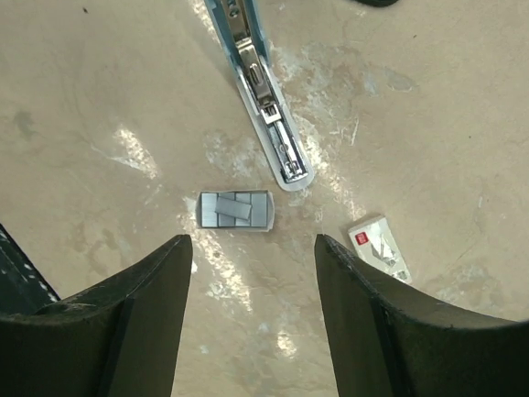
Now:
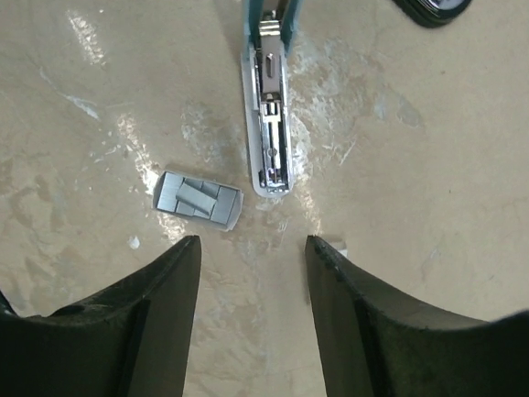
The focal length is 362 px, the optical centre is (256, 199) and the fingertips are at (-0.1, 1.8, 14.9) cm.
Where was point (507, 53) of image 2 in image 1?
[469, 0]
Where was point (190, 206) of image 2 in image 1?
[230, 217]
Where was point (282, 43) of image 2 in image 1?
[259, 53]
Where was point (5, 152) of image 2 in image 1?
[77, 217]
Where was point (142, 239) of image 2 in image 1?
[198, 262]
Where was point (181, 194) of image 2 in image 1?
[219, 209]
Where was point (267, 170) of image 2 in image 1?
[285, 164]
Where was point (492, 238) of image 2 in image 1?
out of view
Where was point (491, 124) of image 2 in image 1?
[483, 63]
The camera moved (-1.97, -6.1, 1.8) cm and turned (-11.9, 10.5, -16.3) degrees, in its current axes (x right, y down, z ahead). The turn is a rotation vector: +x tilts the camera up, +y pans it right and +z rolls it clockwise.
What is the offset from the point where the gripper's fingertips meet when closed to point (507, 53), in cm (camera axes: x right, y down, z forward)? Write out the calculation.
Match in image 1: (469, 0)
Lens distortion: small
With the camera's turn undone = (469, 0) rotated by (11.9, -10.5, 16.3) degrees = (464, -18)
Disparity in y = -18 - 53 = -71 px
Pixels from centre = -18 - 199 = -217 px
Depth = (focal length * move down - pixels from centre * move ahead) / disparity = (362 * (-6.1) - (-217) * 1.8) / (-71) = (-2208.2 - (-390.6)) / (-71) = -1817.6 / (-71) = 25.6 cm
Right of the camera ~ 18.1 cm
Down from the camera ~ -10.4 cm
From the fingertips = (right, down, depth) - fingertips = (18.1, -10.4, 25.6) - (-0.1, 1.8, 14.9) = (18.2, -12.2, 10.7) cm
Between the fingers? no
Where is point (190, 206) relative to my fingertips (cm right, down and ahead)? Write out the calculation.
Match in image 1: (230, 217)
Lens distortion: small
With the camera's turn undone = (230, 217) rotated by (11.9, -10.5, 16.3) degrees = (168, 123)
Disparity in y = 123 - 206 = -83 px
Pixels from centre = 123 - 199 = -76 px
Depth = (focal length * move down - pixels from centre * move ahead) / disparity = (362 * (-6.1) - (-76) * 1.8) / (-83) = (-2208.2 - (-136.8)) / (-83) = -2071.4 / (-83) = 25.0 cm
Right of the camera = (x - centre x) * depth / focal length = (190 - 256) * 25.0 / 362 = -4.6 cm
Down from the camera = (y - centre y) * depth / focal length = (206 - 199) * 25.0 / 362 = 0.5 cm
From the fingertips = (right, down, depth) - fingertips = (-4.6, 0.5, 25.0) - (-0.1, 1.8, 14.9) = (-4.5, -1.3, 10.1) cm
Between the fingers? no
